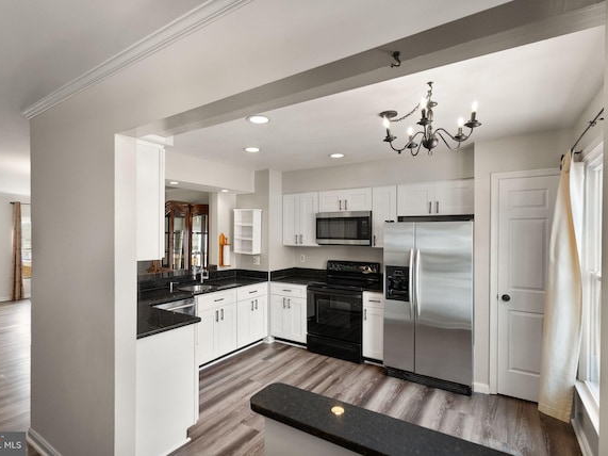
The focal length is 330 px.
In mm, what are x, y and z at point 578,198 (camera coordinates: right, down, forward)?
(2024, -217, 2499)

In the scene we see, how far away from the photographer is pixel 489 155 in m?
3.25

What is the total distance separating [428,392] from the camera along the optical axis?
3.29m

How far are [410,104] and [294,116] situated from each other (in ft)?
2.83

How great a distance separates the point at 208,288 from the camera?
402cm

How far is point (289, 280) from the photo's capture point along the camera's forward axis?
185 inches

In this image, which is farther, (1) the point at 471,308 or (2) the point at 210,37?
(1) the point at 471,308

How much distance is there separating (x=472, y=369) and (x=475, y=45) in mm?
3179

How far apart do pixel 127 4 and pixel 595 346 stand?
3539 millimetres

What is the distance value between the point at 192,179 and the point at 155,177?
6.09 ft

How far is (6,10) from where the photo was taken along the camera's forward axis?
4.27ft

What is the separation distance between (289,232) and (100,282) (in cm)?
315

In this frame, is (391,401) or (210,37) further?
(391,401)

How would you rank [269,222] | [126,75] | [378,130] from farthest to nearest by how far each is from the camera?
[269,222] > [378,130] > [126,75]

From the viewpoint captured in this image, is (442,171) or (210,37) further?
(442,171)

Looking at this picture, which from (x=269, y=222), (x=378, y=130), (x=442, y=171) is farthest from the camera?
(x=269, y=222)

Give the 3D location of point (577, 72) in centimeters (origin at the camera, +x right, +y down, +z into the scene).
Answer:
(155, -88, 192)

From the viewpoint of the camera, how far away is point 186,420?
2.41m

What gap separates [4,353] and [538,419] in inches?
234

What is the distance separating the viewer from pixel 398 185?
13.1 feet

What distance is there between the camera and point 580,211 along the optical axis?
2516 millimetres

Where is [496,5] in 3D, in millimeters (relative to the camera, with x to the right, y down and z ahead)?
(464, -537, 811)

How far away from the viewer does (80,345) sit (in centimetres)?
196
